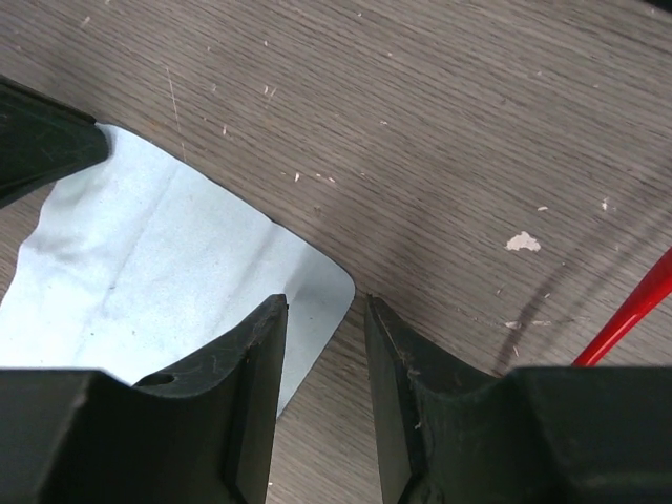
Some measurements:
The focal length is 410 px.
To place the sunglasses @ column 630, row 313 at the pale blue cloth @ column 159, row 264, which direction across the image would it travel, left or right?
Left.

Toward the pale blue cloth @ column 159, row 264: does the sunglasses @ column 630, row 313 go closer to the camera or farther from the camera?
Farther.

